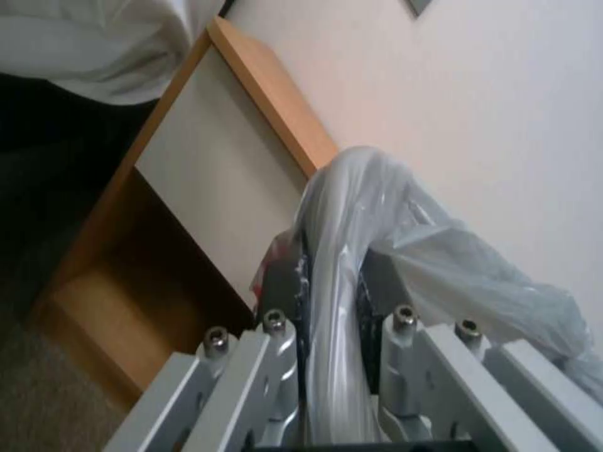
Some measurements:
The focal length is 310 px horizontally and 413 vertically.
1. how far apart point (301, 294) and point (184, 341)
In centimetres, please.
approx. 53.7 cm
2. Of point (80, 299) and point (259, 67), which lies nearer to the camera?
point (259, 67)
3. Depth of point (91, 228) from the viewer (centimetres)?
approx. 39.6 cm
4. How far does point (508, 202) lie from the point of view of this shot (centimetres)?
approx. 66.9 cm
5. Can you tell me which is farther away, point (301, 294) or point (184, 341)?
point (184, 341)
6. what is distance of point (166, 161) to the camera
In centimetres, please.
approx. 36.5 cm
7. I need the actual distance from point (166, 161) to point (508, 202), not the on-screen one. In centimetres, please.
approx. 69.1 cm
